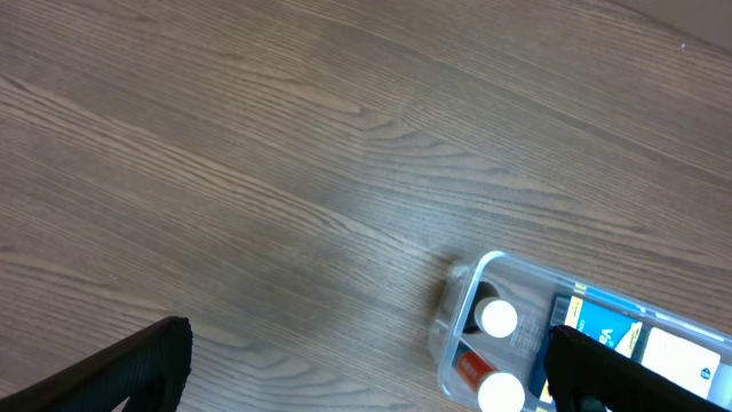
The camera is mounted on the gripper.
Along the approach direction, how far must the gripper still advance to reach the container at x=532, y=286 (metres)? Return JSON. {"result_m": 0.267}
How much do I need to move up or down, in my own frame, to center the gripper on the white ribbed cap at x=501, y=394 (metres)? Return JSON. Positive means down. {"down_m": 0.168}
To center the gripper on the white ribbed cap at x=501, y=394, go left or right? Return JSON. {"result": "right"}
